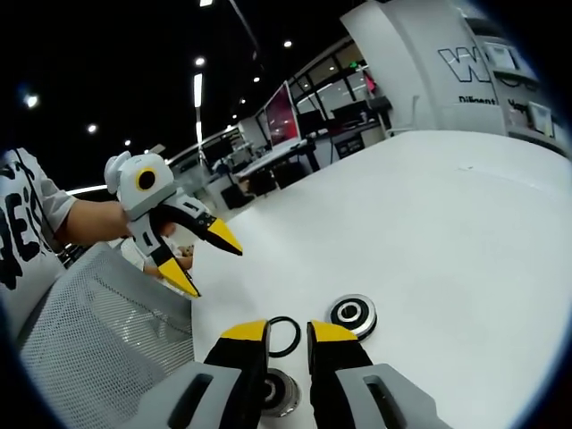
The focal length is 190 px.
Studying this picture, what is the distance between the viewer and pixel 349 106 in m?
2.262

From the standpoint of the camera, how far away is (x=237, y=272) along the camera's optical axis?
287mm

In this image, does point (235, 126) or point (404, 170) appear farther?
point (235, 126)

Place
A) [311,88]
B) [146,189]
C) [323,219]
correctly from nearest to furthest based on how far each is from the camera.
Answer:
[146,189], [323,219], [311,88]

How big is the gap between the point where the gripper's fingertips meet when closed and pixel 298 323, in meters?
0.050

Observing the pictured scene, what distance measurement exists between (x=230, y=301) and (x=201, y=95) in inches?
128.30

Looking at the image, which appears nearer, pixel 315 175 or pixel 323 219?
pixel 323 219

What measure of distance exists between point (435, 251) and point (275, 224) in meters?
0.295

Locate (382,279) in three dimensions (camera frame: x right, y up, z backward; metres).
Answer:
(0.095, -0.052, -0.168)

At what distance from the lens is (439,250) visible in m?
0.158

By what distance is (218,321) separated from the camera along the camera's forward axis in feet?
0.669

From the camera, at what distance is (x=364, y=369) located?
0.170 feet

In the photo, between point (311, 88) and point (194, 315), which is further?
point (311, 88)

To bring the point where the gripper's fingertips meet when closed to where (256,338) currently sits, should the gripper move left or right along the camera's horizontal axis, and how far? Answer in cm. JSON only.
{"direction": "left", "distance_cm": 2.0}

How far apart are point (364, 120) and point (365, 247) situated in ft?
7.769

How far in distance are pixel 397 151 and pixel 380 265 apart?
528mm

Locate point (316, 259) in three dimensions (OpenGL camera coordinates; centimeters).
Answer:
(3.7, -4.1, -23.9)

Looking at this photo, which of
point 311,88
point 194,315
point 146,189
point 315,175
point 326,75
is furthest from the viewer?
point 311,88

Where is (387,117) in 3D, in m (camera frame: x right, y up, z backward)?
(1.166, 1.293, -1.722)

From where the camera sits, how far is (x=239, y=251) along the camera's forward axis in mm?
194

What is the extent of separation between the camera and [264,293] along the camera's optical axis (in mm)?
222

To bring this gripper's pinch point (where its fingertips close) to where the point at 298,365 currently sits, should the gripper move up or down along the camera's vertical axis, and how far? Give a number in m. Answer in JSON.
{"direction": "down", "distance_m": 0.052}

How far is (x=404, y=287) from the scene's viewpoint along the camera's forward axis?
0.483ft

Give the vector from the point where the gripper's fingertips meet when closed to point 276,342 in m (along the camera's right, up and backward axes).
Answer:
(-0.015, -0.046, -0.028)

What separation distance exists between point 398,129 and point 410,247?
2.133m

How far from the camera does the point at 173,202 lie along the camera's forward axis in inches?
8.23

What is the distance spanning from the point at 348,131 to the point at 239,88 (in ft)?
8.610
